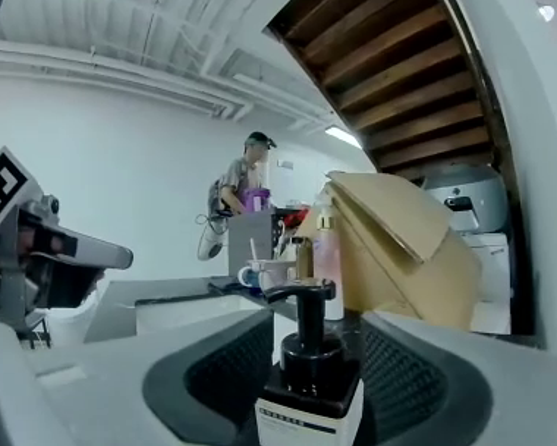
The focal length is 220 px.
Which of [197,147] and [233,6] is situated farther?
[197,147]

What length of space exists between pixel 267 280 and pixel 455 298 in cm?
47.1

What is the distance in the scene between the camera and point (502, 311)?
0.478 meters

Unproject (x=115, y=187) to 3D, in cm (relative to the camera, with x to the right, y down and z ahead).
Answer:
(-169.0, -33.5, 206.4)

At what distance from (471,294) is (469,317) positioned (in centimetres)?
9.2

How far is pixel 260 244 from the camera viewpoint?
104.8cm

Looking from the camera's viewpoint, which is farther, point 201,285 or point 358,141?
point 358,141

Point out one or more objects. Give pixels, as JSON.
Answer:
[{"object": "small black pump bottle", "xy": [308, 398]}]

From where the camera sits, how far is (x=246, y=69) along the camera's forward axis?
2101 mm

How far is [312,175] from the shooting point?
10.990 feet

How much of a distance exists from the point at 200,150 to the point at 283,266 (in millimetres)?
2412

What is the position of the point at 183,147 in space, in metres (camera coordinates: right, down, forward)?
(-1.109, -0.849, 2.435)

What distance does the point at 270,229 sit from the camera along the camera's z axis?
0.976 metres

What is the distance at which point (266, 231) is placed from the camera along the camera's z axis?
1005 mm

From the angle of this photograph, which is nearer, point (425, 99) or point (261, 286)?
point (261, 286)

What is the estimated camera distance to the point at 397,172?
2.200 meters

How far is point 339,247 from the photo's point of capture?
1.452 ft

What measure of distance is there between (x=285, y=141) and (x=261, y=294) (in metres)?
2.840
